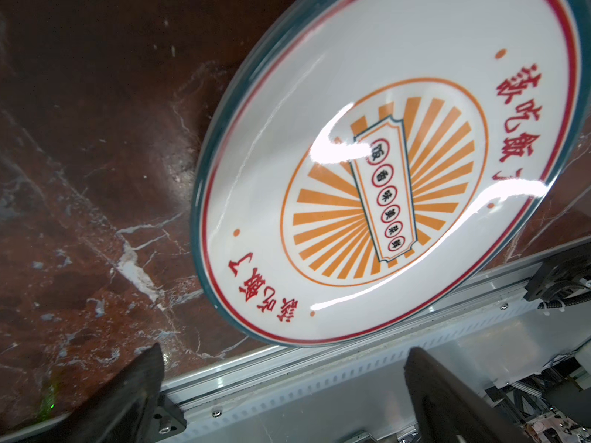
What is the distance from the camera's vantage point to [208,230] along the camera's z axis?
101 millimetres

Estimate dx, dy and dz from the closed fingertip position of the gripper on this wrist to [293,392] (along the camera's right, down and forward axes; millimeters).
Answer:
(2, 134, 195)

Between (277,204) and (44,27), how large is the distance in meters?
0.095

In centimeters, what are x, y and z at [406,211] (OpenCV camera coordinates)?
(6.5, -0.6, 14.9)

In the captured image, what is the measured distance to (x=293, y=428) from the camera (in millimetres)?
368

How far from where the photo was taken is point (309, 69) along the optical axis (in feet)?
0.279

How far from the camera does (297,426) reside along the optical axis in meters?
0.371

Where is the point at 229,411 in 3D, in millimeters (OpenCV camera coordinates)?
(-72, 192, 266)

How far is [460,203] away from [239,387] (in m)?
0.243

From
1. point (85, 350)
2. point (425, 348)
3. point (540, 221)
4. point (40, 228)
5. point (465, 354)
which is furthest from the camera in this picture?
point (465, 354)

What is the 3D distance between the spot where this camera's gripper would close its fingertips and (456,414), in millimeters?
55

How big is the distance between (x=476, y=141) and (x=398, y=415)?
56.9cm

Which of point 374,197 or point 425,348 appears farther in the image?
point 425,348

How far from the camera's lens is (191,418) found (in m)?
0.249

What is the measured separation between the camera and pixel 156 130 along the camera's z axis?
0.323 feet

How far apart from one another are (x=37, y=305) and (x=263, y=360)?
0.171 meters

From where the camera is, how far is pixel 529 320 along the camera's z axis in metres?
0.398

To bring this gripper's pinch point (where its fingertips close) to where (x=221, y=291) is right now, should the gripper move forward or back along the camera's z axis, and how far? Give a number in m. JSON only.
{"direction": "forward", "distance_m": 0.029}

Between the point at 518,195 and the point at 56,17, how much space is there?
0.783ft

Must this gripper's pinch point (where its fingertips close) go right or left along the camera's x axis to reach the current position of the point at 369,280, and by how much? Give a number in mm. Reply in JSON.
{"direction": "right", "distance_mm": 55}

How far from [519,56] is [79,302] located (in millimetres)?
242

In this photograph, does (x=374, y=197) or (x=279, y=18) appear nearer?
(x=279, y=18)

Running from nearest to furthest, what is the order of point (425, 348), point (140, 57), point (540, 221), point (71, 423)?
point (71, 423) < point (140, 57) < point (540, 221) < point (425, 348)

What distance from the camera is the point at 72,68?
0.080 meters

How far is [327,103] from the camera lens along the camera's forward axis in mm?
98

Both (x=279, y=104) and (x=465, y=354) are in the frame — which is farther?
(x=465, y=354)

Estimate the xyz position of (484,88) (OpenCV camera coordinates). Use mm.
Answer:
(85, -56, 117)
